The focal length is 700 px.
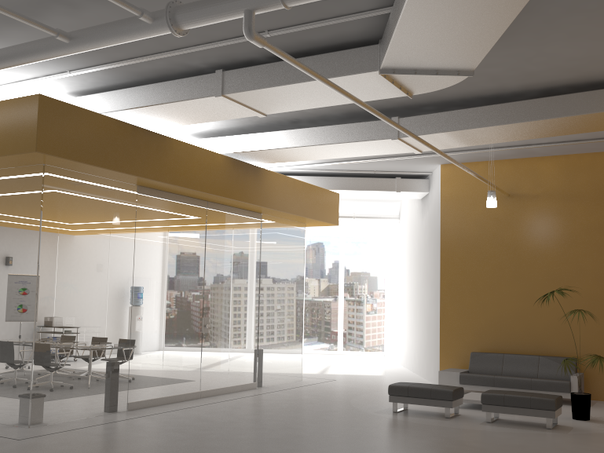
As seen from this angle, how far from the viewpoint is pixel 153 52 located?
27.0ft

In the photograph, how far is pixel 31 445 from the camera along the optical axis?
7470 mm

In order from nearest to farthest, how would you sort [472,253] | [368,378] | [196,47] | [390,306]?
[196,47]
[472,253]
[368,378]
[390,306]

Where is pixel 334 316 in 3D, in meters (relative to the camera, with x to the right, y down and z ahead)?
(1.04, 2.83, 21.98)

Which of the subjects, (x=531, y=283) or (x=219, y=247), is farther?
(x=531, y=283)

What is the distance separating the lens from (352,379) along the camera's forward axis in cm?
1485

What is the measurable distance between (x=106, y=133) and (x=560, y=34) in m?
5.60

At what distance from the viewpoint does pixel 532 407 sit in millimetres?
9447

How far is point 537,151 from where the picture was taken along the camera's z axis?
1291 cm

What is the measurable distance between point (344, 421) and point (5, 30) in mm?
6436

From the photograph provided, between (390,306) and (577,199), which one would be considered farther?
(390,306)

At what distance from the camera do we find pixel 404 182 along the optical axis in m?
15.5

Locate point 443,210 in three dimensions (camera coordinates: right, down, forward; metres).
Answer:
(2.87, -0.33, 14.19)

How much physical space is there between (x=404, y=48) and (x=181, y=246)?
561 cm

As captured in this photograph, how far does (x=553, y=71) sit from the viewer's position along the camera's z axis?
8563 mm

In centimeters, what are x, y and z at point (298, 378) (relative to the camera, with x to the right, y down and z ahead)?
(-8, 312, 1426)

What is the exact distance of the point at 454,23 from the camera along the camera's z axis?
622 centimetres

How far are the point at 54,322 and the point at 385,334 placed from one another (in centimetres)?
1448

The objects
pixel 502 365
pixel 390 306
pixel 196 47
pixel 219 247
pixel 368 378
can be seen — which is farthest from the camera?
pixel 390 306

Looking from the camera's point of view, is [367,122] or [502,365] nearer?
[367,122]

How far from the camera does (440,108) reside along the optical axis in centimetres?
1029

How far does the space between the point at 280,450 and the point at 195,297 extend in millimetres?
4322

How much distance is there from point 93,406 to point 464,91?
21.6 feet
